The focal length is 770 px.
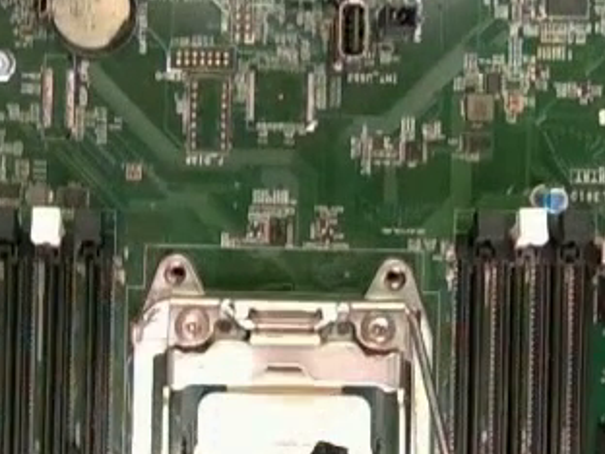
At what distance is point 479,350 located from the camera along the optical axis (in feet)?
0.66

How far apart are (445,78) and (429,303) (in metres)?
0.06

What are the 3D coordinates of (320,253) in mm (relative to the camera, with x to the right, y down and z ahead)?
(4, 7, 201)

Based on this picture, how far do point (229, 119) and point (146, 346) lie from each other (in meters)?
0.06

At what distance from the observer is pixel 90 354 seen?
0.634 ft

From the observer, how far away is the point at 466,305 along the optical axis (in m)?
0.20

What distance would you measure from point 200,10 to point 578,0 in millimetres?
99

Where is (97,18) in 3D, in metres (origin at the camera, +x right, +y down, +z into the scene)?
(-0.051, -0.052, 0.187)

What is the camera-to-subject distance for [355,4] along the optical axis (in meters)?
0.19

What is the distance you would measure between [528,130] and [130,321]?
11.4cm

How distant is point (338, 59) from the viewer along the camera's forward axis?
196 mm

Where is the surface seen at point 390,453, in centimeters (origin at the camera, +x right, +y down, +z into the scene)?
(2.2, 5.7, 20.1)

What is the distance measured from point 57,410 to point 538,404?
0.12 meters

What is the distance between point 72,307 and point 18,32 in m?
0.07

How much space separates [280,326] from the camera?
0.19 m

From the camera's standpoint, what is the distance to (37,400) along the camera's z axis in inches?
7.62

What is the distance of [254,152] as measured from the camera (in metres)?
0.20

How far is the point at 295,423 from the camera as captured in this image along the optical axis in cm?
19.3
